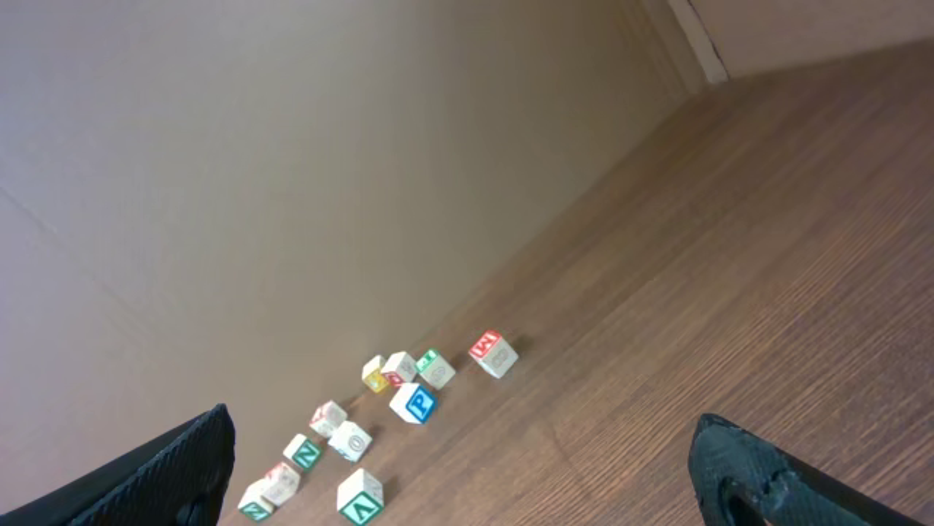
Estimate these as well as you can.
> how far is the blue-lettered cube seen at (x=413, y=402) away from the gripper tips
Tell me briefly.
Approximately 40.6 cm.
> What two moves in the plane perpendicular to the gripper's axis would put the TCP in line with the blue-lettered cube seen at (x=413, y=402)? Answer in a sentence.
The gripper should go 5.2 cm to the left and 26.0 cm down.
